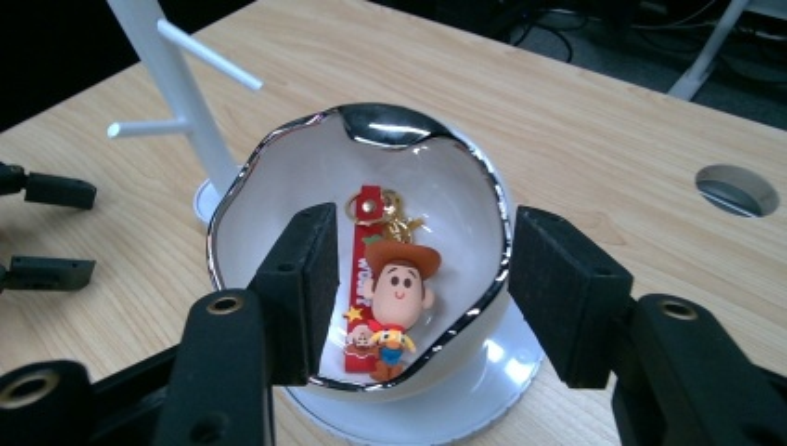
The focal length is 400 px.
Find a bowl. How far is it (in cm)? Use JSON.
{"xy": [336, 155], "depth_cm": 22.1}
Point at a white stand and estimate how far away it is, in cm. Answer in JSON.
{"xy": [160, 41], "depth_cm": 19.5}
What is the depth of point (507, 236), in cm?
15.0
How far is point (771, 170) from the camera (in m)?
0.289
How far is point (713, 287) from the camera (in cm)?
23.7
